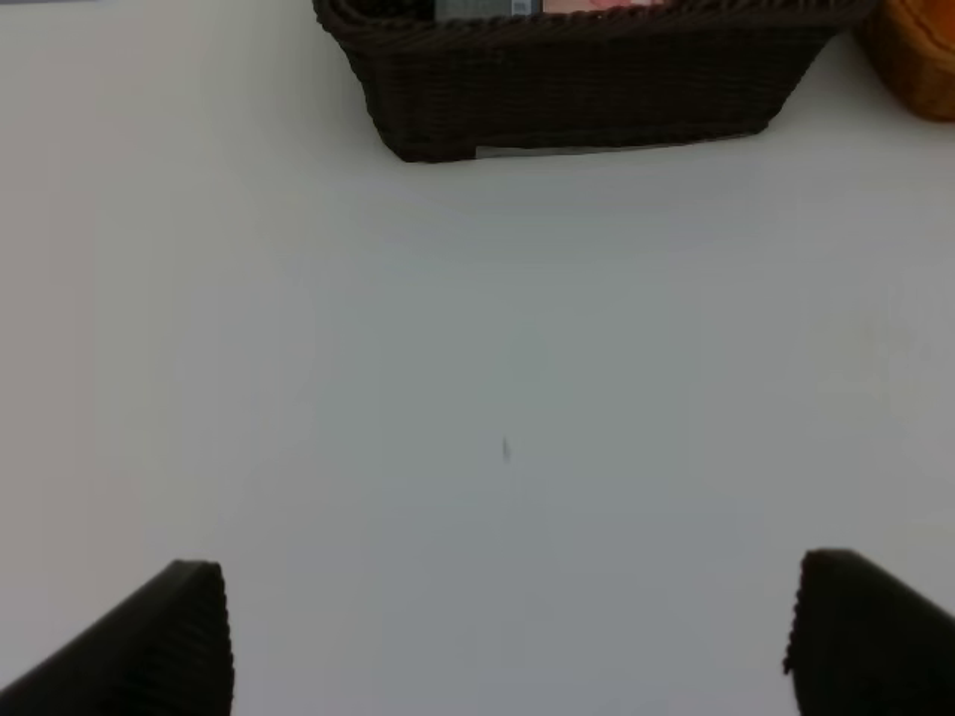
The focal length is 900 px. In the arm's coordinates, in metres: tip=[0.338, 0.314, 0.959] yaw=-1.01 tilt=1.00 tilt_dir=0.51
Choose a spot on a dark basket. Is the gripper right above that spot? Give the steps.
Dark basket: pixel (582, 91)
Going straight down, the gripper lands: below the picture
Gap right in the picture: about 0.070 m
Gap up in the picture: about 0.354 m
Picture right, in the arm's axes = (cos(yaw), sin(yaw)) = (cos(-1.01), sin(-1.01)) = (0.532, -0.847)
Picture up, in the arm's axes = (-sin(yaw), cos(yaw)) = (0.847, 0.532)
Move = gap right * picture right + gap up * picture up = 0.070 * (0.532, -0.847) + 0.354 * (0.847, 0.532) = (0.337, 0.129) m
Goal = tip + move = (0.338, 0.314) + (0.337, 0.129) = (0.675, 0.443) m
Distance to move = sqrt(0.337^2 + 0.129^2) = 0.361 m
Lined up (within 0.02 m)? 0.361 >= 0.02, so no
